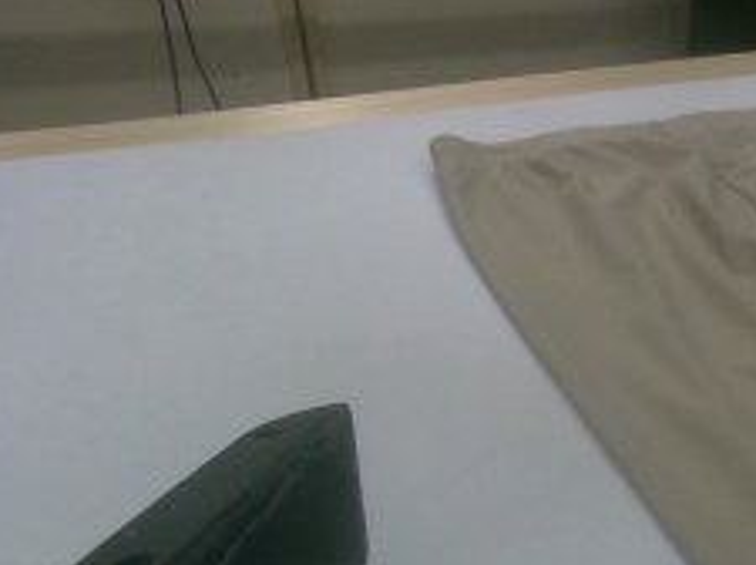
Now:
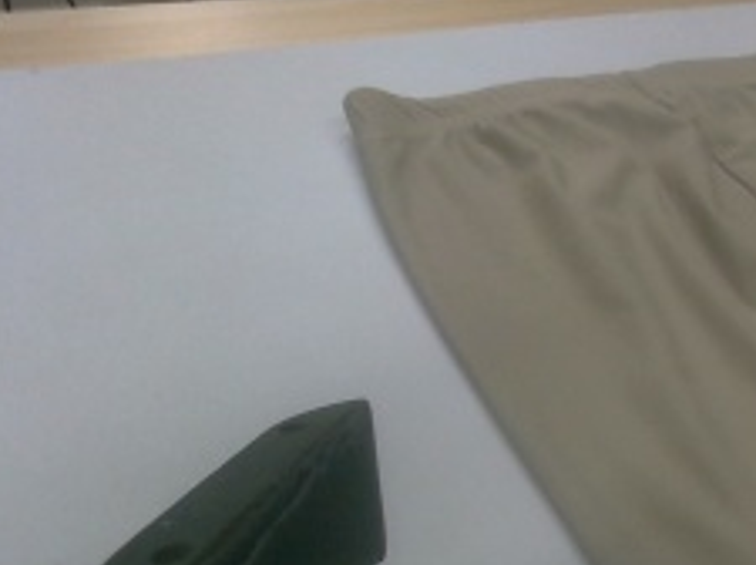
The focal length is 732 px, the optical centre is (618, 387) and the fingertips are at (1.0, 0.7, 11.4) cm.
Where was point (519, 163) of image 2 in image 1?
[558, 182]
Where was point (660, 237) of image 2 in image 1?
[667, 229]
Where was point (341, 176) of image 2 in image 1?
[423, 197]
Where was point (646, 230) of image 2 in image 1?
[656, 224]
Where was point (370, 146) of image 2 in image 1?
[446, 175]
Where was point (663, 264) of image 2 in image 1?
[666, 245]
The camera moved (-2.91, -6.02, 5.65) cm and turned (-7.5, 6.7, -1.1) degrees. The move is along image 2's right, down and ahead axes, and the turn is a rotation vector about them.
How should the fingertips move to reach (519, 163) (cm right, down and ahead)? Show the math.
Match in image 1: (558, 182)
Lens distortion: small
Without the rotation = (558, 182) rotated by (7.5, -6.7, 1.1) degrees = (471, 67)
Disparity in y = 67 − 163 = -96 px
Pixels from centre = 67 − 387 = -320 px
Depth = (focal length × move down − pixels from centre × move ahead) ÷ disparity = (732 × (-6.02) − (-320) × 5.65) ÷ (-96) = (-4406.64 − (-1808)) ÷ (-96) = -2598.64 ÷ (-96) = 27.1 cm
Right of the camera = (x − centre x) × depth ÷ focal length = (519 − 618) × 27.1 ÷ 732 = -3.7 cm
Down from the camera = (y − centre y) × depth ÷ focal length = (163 − 387) × 27.1 ÷ 732 = -8.3 cm
Offset = (right, down, depth) − fingertips = (-3.7, -8.3, 27.1) − (1.0, 0.7, 11.4) = (-4.7, -9.0, 15.7) cm
Between the fingers? no
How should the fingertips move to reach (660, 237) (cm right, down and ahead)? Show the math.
Match in image 1: (667, 229)
Lens distortion: small
Without the rotation = (667, 229) rotated by (7.5, -6.7, 1.1) degrees = (585, 126)
Disparity in y = 126 − 237 = -111 px
Pixels from centre = 126 − 387 = -261 px
Depth = (focal length × move down − pixels from centre × move ahead) ÷ disparity = (732 × (-6.02) − (-261) × 5.65) ÷ (-111) = (-4406.64 − (-1474.65)) ÷ (-111) = -2931.99 ÷ (-111) = 26.4 cm
Right of the camera = (x − centre x) × depth ÷ focal length = (660 − 618) × 26.4 ÷ 732 = 1.5 cm
Down from the camera = (y − centre y) × depth ÷ focal length = (237 − 387) × 26.4 ÷ 732 = -5.4 cm
Offset = (right, down, depth) − fingertips = (1.5, -5.4, 26.4) − (1.0, 0.7, 11.4) = (0.5, -6.1, 15.0) cm
Between the fingers? no
